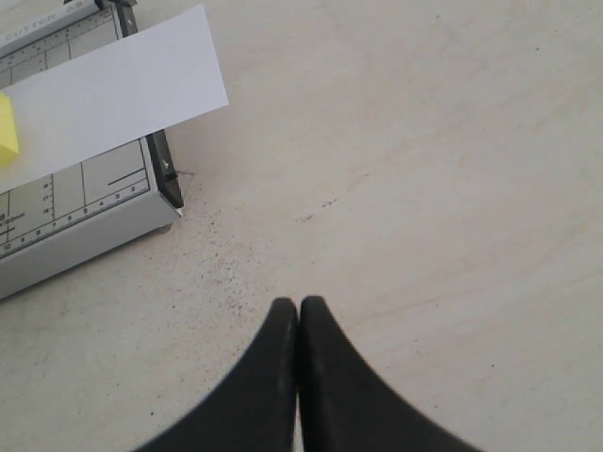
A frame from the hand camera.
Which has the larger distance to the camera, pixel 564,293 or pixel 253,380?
pixel 564,293
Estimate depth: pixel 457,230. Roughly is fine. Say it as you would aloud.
ten inches
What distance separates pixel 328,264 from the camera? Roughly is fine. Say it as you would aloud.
ten inches
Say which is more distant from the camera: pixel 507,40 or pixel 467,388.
pixel 507,40
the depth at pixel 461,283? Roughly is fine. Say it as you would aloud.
nine inches
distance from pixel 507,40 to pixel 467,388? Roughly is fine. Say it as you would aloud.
nine inches
